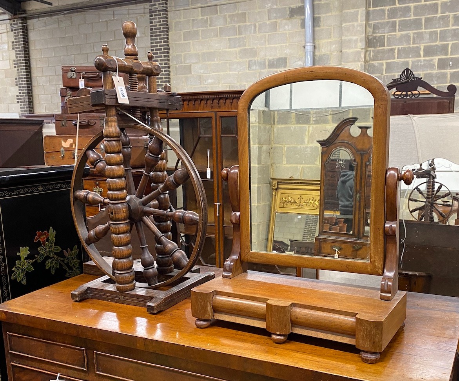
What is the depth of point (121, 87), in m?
1.369
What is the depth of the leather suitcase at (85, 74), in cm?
404.3
